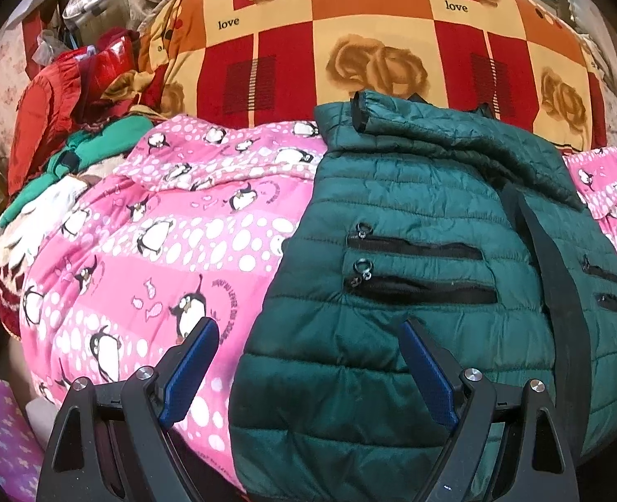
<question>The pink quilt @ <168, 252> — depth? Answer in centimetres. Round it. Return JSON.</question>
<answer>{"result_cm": 23}</answer>
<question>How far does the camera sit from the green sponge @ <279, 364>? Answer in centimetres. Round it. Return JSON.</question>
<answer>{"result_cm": null}</answer>
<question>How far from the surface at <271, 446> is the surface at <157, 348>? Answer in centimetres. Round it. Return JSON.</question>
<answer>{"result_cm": 12}</answer>
